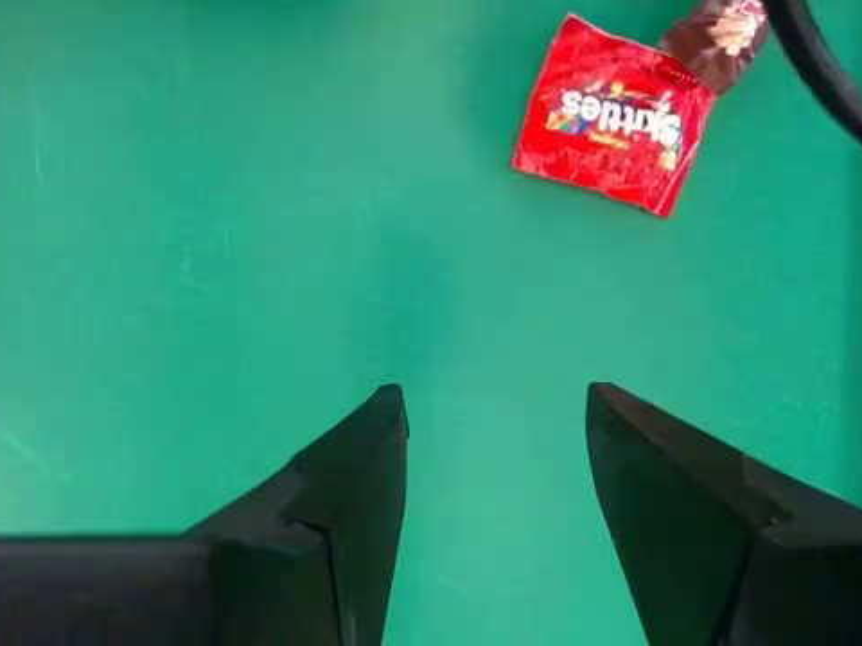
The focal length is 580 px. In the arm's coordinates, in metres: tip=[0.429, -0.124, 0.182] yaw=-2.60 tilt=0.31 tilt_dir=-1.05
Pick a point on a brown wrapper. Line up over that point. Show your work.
Brown wrapper: at (713, 36)
Spot straight below the gripper: (454, 338)
Offset right in the picture ~ 0.116 m
Offset up in the picture ~ 0.139 m
Picture right, in the arm's axes = (cos(yaw), sin(yaw)) = (cos(-2.60), sin(-2.60)) = (-0.857, -0.516)
Picture up, in the arm's axes = (-sin(yaw), cos(yaw)) = (0.516, -0.857)
Move = offset right * picture right + offset up * picture up = 0.116 * (-0.857, -0.516) + 0.139 * (0.516, -0.857) = (-0.028, -0.179) m
Goal = tip + move = (0.429, -0.124) + (-0.028, -0.179) = (0.401, -0.303) m
Length of the move = sqrt((-0.028)**2 + (-0.179)**2) = 0.181 m
Lined up already (within 0.02 m)? 0.181 >= 0.02, so no
